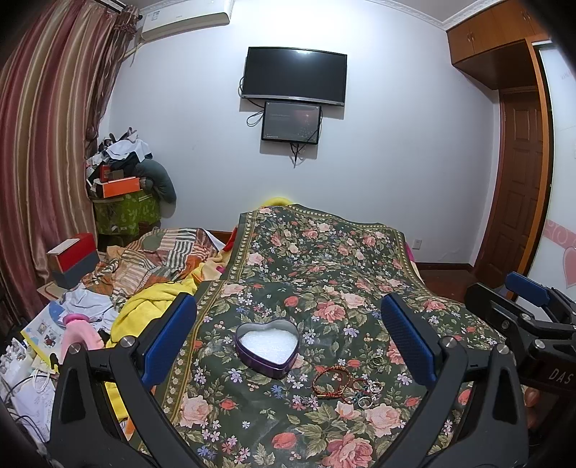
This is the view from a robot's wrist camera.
**Which one is deeper in the image, the spot at 136,208 or the spot at 448,249?**
spot at 448,249

**Is it the spot at 361,50 or the spot at 151,140 that's farther from the camera?**
spot at 151,140

**The spot at 121,160 closer than the spot at 437,128? Reply YES or NO.**
YES

**Estimate how far from the lens the spot at 310,124 is. Answer in feet. Just the number.**
4.5

**Calculate the distance from the spot at 448,249 to the spot at 151,140. Answer in feet. Just the number.**
9.5

**Kindly provide the distance between the spot at 361,50 and the spot at 136,208. Answer in feet. Just the number.**
6.7

